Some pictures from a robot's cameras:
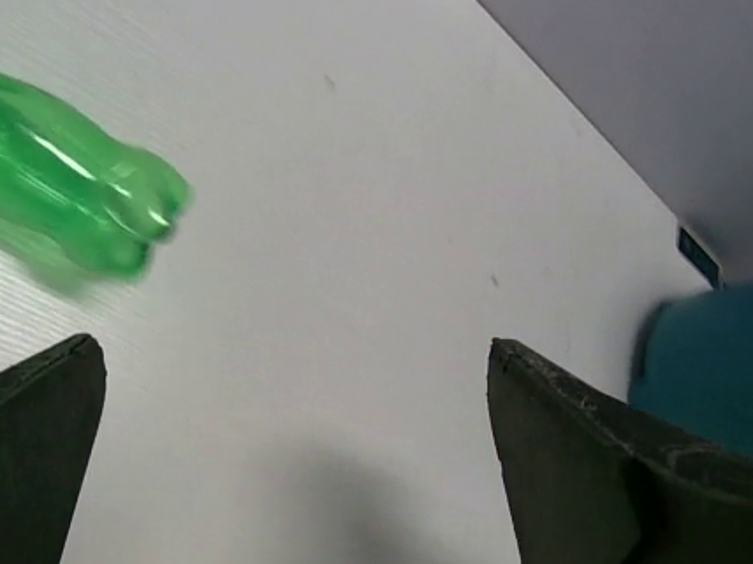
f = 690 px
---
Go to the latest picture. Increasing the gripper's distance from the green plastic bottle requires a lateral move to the right.
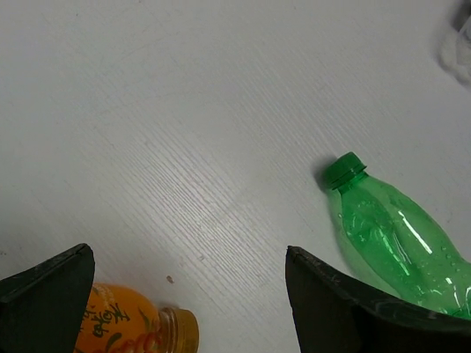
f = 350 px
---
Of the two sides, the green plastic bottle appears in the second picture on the right.
